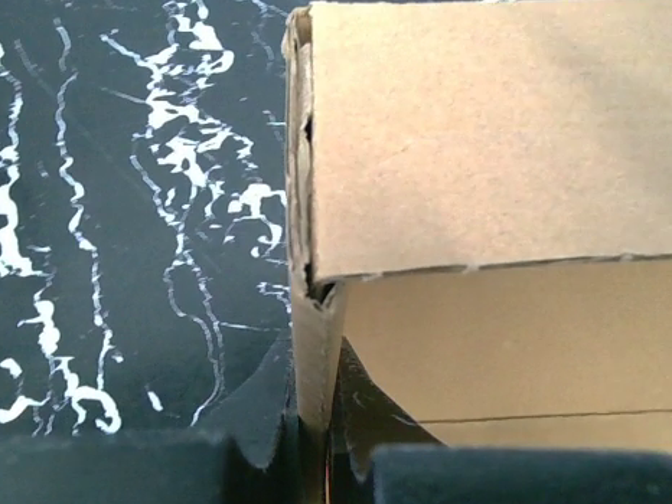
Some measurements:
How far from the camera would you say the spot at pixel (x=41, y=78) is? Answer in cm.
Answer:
34.6
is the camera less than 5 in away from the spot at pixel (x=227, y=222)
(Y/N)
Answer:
N
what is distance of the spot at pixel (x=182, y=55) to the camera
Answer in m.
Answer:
0.357
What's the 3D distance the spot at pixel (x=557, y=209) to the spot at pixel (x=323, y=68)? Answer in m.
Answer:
0.040
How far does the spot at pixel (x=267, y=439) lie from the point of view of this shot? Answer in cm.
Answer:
7.8
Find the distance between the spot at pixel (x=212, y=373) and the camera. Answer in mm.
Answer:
246
